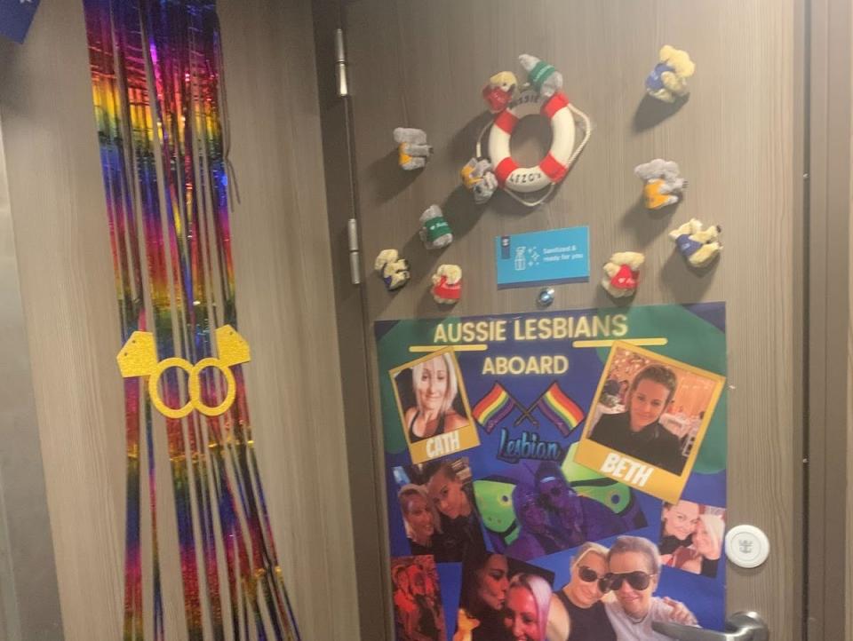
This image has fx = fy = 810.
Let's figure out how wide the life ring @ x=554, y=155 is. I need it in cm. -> 17.6cm.
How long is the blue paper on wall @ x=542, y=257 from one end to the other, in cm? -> 15.7cm.
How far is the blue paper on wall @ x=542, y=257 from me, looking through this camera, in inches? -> 52.7in.
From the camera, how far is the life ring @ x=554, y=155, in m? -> 1.293m.
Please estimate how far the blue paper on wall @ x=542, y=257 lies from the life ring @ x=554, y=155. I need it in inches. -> 6.5in.
